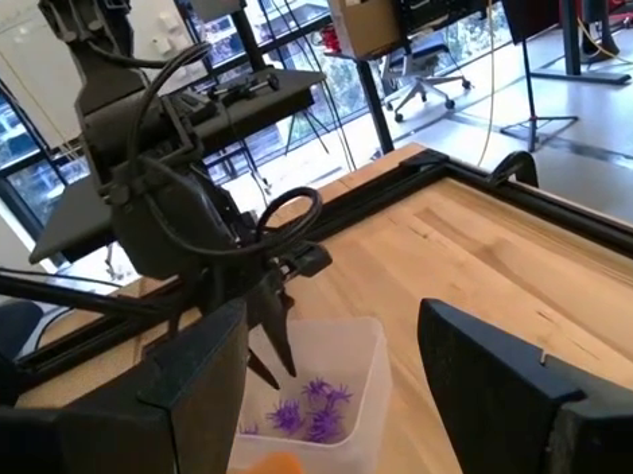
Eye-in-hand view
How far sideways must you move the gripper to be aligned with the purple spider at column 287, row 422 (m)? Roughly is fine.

Left 0.02 m

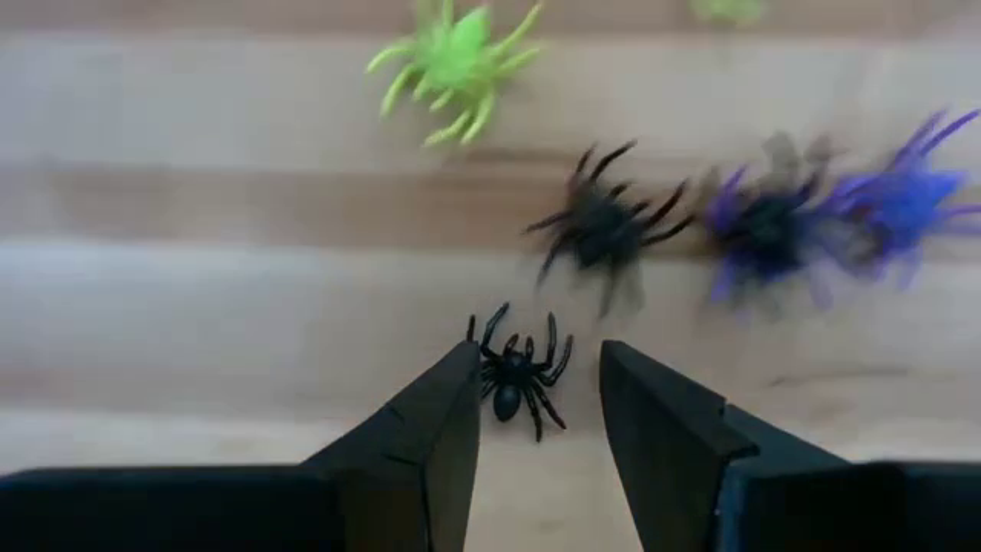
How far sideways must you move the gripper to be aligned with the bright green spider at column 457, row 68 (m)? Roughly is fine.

Left 0.02 m

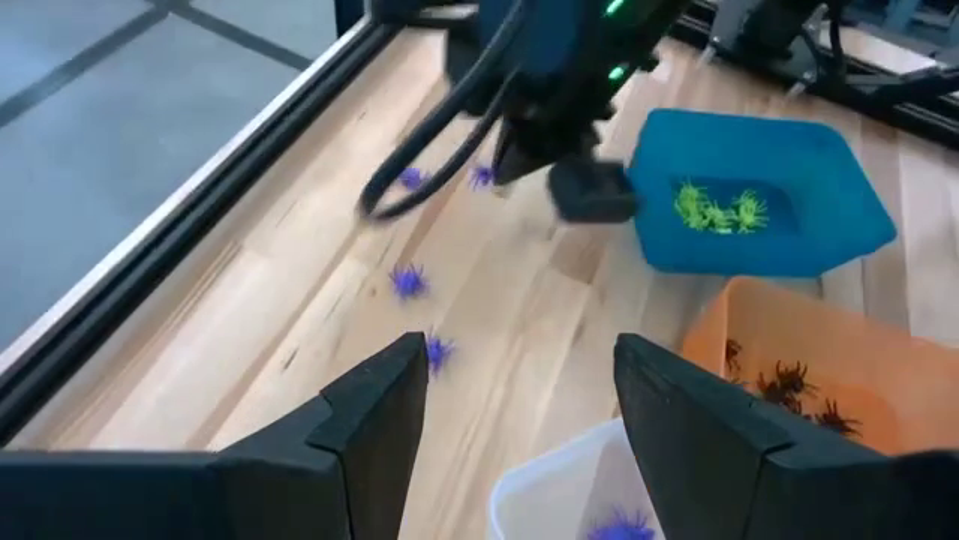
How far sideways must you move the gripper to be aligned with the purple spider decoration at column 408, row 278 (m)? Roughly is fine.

Left 0.07 m

